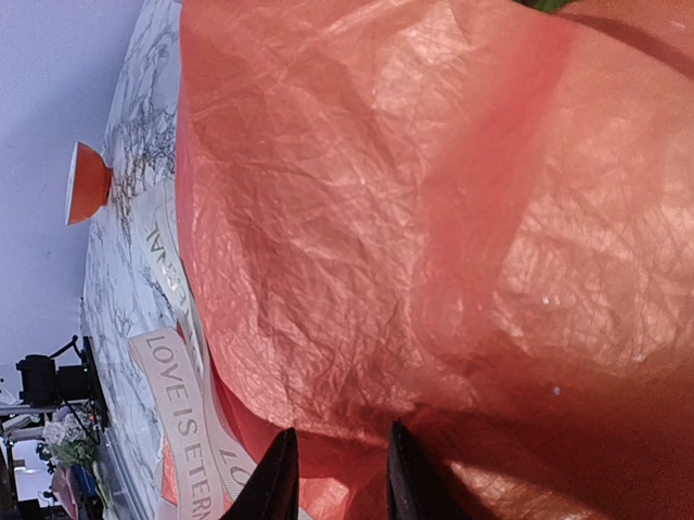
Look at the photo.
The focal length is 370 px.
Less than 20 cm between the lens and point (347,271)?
yes
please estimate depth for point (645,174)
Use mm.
54 mm
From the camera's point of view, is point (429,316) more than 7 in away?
no
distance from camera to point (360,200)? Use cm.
9 cm
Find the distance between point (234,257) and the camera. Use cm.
10 cm
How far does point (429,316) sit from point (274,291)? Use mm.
41 mm
